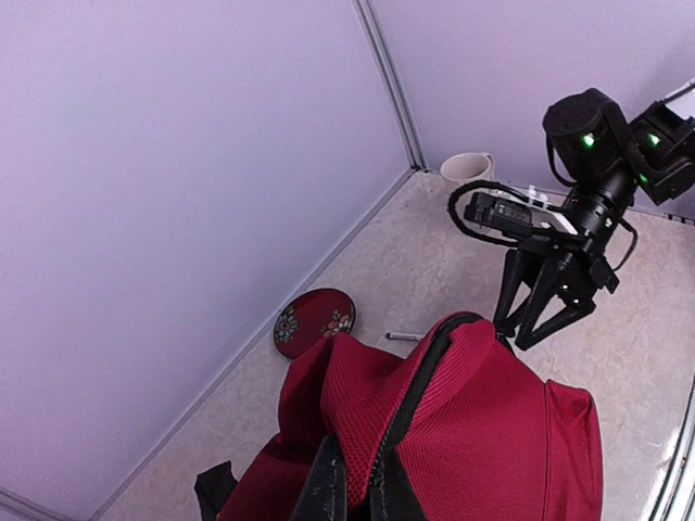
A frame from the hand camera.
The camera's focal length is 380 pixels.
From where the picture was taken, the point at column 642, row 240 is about 552 mm away.
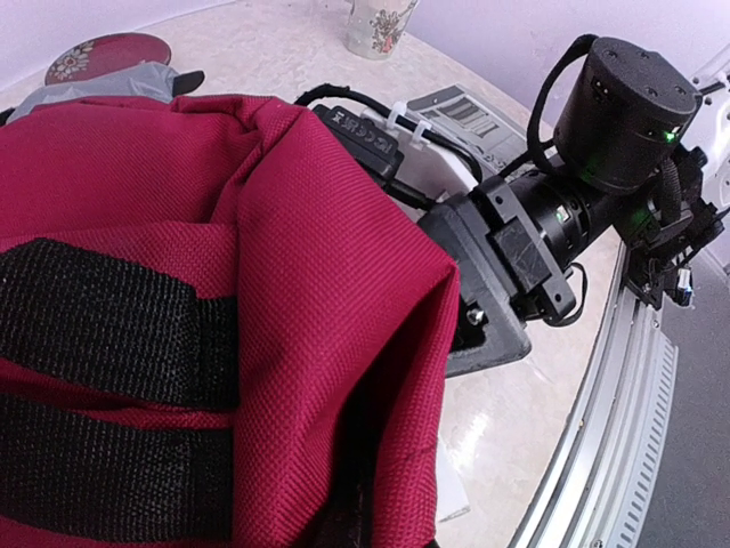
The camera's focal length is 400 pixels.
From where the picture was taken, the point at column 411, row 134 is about 180 mm away.
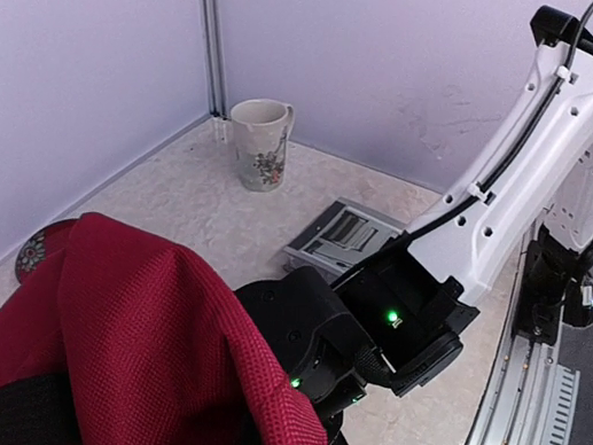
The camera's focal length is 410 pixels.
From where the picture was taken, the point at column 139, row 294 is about 92 mm away.
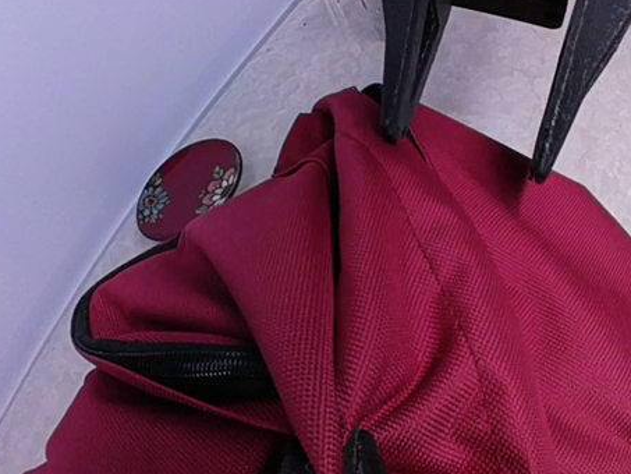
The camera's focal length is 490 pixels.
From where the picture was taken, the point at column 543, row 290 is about 127 mm away.
